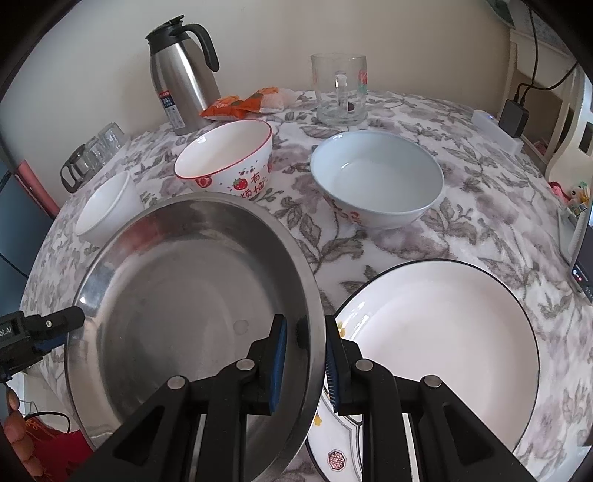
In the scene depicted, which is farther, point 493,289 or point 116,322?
point 116,322

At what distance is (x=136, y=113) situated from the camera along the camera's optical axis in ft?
1.49

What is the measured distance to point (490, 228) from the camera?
0.580ft

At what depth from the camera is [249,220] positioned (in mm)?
150

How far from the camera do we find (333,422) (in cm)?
11.7

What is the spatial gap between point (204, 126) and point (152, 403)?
49.1 cm

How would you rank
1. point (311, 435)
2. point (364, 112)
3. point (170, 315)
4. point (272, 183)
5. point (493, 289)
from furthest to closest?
point (364, 112) → point (272, 183) → point (170, 315) → point (493, 289) → point (311, 435)

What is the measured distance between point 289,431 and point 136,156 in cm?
60.5

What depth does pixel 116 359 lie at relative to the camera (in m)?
0.14

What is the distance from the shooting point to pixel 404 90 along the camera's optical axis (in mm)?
375

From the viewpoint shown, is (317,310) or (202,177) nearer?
(317,310)

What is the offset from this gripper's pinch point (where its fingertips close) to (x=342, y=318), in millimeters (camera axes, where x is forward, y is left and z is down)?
(7, -25, -1)

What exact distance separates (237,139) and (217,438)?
294 millimetres

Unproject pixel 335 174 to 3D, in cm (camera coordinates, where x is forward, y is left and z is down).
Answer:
(20.1, -3.3, -8.1)

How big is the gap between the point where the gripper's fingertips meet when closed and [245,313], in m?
0.04

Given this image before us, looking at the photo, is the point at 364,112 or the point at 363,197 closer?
the point at 363,197

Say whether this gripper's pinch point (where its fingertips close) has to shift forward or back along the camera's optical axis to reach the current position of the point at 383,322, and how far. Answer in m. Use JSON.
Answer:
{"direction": "forward", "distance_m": 0.019}

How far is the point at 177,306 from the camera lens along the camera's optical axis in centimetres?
16.2

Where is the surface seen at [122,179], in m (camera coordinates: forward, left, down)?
(0.244, 0.264, -0.122)

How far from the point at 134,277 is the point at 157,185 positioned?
0.19 m

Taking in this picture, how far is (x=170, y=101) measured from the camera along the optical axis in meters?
0.32

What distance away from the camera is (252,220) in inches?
5.80

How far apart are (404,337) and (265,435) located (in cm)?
11.6

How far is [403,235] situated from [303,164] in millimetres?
146

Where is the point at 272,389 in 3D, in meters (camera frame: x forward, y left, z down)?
(0.066, 0.009, 0.042)

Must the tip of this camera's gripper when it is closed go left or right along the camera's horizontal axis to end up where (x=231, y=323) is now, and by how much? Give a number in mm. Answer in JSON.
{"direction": "left", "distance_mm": 49}

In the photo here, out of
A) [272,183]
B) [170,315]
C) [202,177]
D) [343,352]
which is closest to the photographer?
[343,352]
